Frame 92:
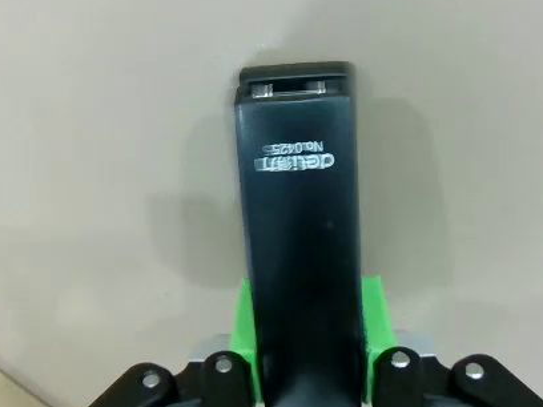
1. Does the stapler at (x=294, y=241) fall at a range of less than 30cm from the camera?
yes
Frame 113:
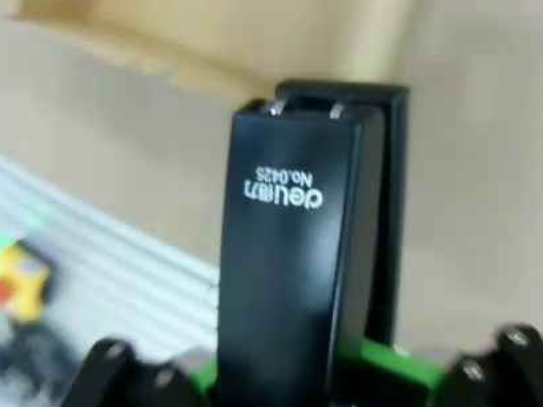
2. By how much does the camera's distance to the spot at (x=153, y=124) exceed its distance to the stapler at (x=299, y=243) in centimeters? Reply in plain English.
25.9cm.
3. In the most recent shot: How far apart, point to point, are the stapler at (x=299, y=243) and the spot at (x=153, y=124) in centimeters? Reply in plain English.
Just about 28.4cm.
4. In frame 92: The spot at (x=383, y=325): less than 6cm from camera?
no
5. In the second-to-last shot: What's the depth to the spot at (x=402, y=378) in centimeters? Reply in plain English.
Maybe 9.7cm.
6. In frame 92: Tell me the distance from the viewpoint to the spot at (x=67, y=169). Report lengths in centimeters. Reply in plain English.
Maybe 15.7cm.
